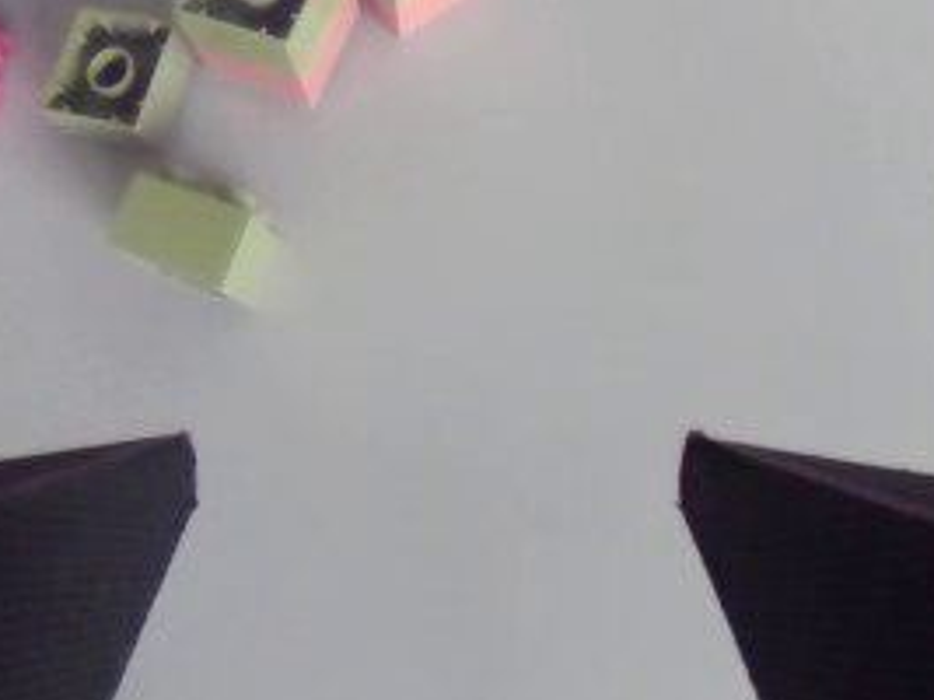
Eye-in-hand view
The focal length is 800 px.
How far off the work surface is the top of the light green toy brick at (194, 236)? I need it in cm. It reaches 3.1 centimeters.
